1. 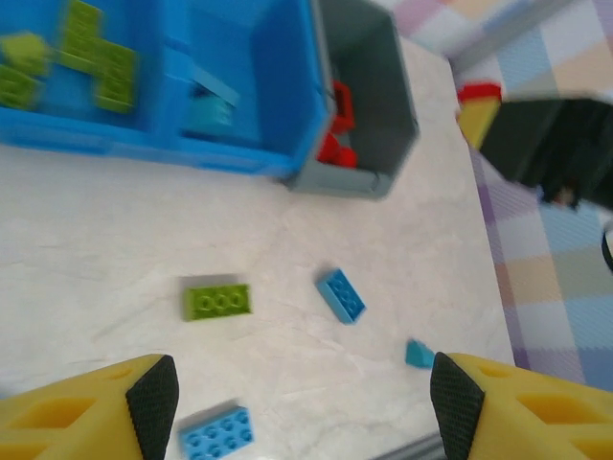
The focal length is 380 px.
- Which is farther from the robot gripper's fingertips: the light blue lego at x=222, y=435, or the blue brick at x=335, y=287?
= blue brick
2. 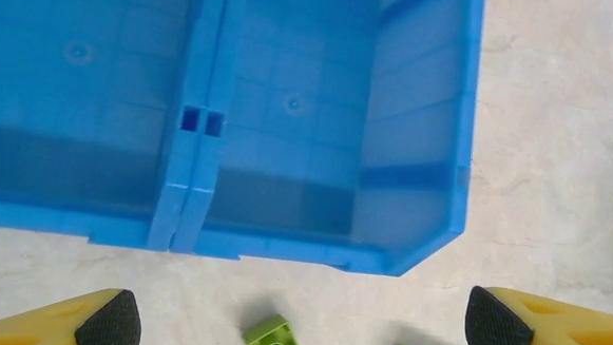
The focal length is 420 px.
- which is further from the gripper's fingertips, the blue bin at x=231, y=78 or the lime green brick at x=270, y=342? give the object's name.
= lime green brick
